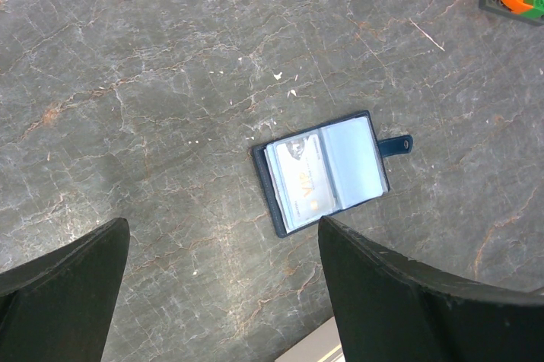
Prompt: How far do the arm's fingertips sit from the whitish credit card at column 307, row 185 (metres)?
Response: That's about 0.229 m.

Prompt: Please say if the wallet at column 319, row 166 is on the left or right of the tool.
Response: Hmm, right.

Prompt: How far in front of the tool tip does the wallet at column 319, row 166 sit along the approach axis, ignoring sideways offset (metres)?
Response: That'd be 0.164 m.

